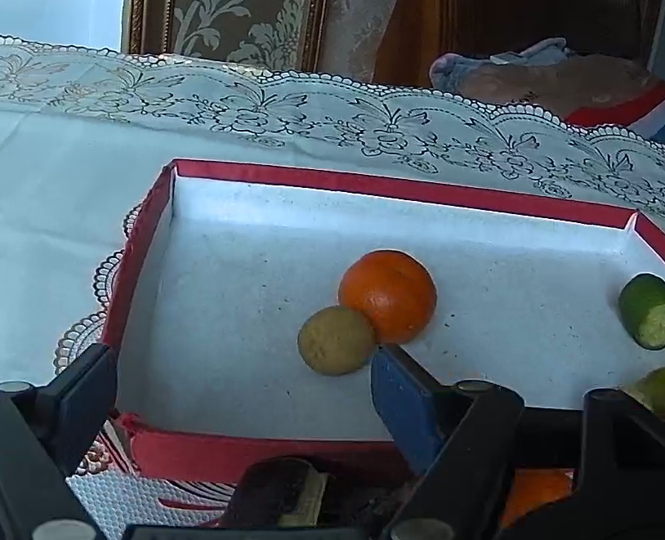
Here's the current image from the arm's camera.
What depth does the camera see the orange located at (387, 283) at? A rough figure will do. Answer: 10 in.
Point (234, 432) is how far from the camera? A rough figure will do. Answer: 8 in.
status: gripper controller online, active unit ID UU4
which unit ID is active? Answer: The active unit ID is UU4.
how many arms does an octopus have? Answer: eight
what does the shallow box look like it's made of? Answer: probably cardboard
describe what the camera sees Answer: A shallow red-edged box with a white inside sits on a lacy white cloth, holding an orange citrus fruit, a small brownish round item and some green items at the right, with dark gripper parts in front.
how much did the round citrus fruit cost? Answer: can't tell from a photo
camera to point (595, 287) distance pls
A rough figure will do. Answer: 14 in.
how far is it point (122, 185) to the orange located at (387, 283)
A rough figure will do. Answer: 7 in.
